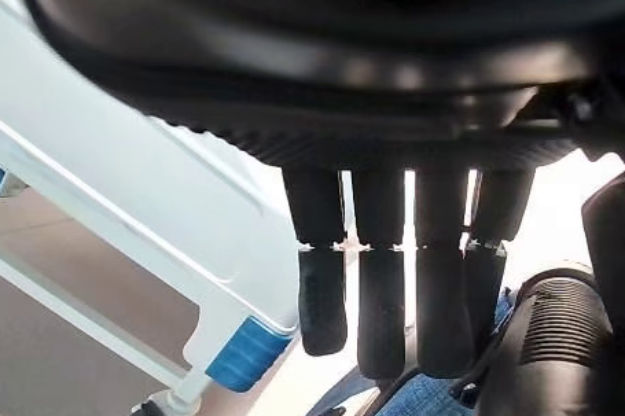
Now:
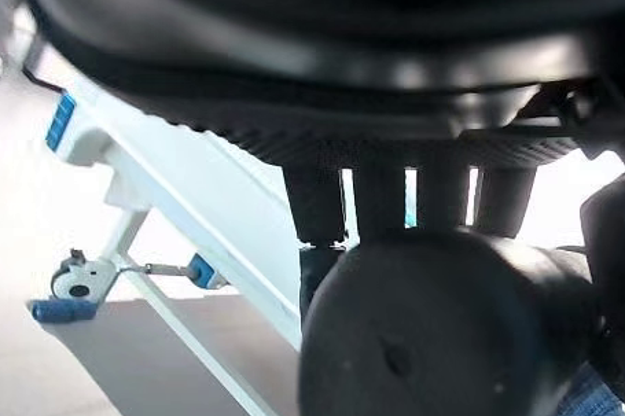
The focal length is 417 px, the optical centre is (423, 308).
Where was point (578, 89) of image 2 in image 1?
on the gripper
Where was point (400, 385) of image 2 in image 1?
moved
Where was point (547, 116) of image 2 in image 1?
on the gripper
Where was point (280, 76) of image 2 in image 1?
on the gripper
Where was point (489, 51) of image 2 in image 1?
on the gripper
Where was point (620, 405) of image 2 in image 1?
out of view
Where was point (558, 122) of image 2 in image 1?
on the gripper
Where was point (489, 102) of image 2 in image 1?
on the gripper
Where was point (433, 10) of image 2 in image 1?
on the gripper
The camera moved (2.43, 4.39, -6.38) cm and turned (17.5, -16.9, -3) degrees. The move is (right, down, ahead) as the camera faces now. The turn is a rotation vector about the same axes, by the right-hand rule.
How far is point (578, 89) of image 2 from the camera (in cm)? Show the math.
In image 1: it moves with the camera, so can't triangulate
Depth by eye ≈ 6.0 cm
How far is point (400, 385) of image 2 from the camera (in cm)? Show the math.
In image 1: it moved, so can't triangulate
Depth by eye ≈ 5.8 cm
